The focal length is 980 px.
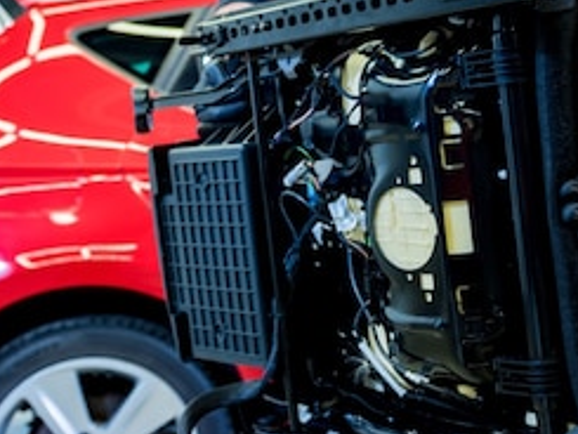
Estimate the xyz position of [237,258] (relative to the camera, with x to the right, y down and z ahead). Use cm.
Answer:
(-5, 4, 97)

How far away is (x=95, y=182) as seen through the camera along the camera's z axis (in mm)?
2108

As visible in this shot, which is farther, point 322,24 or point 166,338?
point 166,338

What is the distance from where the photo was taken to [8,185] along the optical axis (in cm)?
211

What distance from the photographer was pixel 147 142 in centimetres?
212

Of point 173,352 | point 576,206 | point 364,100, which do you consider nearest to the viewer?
point 576,206

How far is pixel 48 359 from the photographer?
207cm

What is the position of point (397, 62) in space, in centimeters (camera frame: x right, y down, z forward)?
(9, -13, 82)

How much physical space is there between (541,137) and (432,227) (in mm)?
118

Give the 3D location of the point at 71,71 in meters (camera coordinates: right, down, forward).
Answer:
(-0.47, -0.32, 2.23)

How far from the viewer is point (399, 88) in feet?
2.66

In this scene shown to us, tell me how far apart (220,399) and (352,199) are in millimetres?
273

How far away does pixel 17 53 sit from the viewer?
227cm

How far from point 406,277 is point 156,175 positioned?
1.16 feet

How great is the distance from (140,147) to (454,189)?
55.6 inches

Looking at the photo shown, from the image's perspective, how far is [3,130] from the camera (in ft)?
7.07

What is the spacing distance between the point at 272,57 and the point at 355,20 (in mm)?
154

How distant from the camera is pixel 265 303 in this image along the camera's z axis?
0.95m

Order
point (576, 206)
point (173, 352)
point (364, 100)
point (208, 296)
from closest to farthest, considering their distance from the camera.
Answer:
point (576, 206)
point (364, 100)
point (208, 296)
point (173, 352)

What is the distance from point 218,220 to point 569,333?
0.38 m

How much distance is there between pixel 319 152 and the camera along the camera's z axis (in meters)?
0.93
